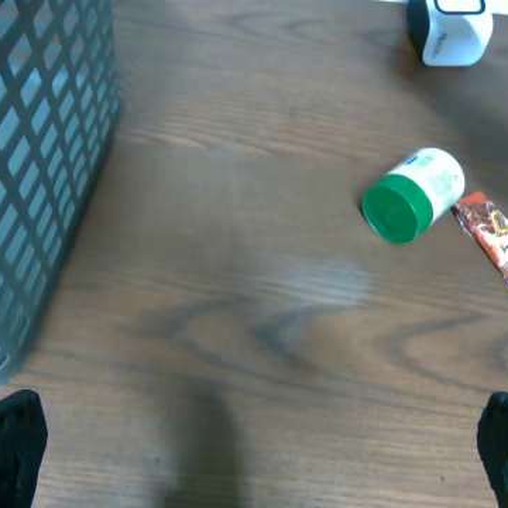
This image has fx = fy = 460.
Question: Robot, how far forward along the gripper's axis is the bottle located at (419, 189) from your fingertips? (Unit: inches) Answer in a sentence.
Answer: Along the tool axis, the bottle located at (419, 189) sits beyond the tool tip by 13.1 in.

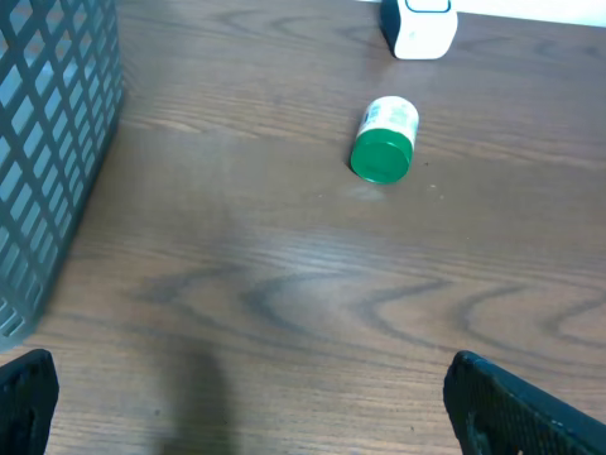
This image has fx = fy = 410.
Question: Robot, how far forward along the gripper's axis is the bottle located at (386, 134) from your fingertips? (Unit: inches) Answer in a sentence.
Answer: Along the tool axis, the bottle located at (386, 134) sits beyond the tool tip by 14.9 in.

